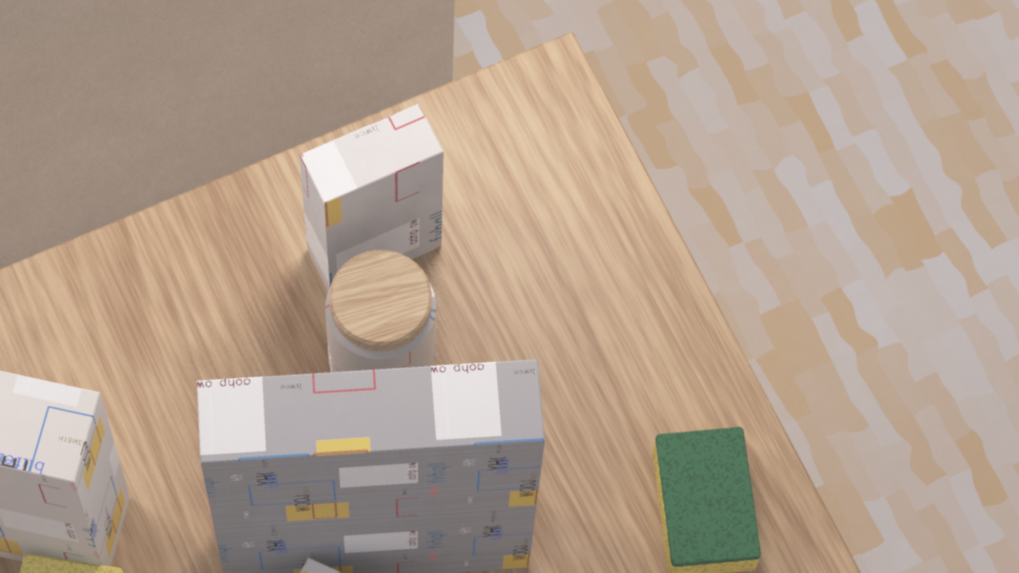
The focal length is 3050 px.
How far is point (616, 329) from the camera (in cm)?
213.6
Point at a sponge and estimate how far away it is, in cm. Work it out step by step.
Position in the image: (706, 501)
Edges: (660, 507), (752, 496)
Size in pixels = sqrt((752 - 660)^2 + (507 - 496)^2) = 93 px
Physical size ≈ 6.3 cm
Distance from the camera = focal length * physical size / size in pixels = 3050 * 6.3 / 93 = 206.6 cm
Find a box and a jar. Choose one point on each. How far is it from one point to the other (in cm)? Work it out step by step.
Box: at (375, 468), depth ≈ 184.4 cm
Jar: at (380, 314), depth ≈ 200.3 cm
Gap in the image plane ≈ 9.1 cm
Depth gap = 200.3 - 184.4 = 15.9 cm
Total distance = sqrt(gap in the image plane^2 + depth gap^2) = sqrt(9.1^2 + 15.9^2) = 18.3 cm
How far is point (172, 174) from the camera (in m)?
2.666
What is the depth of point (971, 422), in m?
2.770
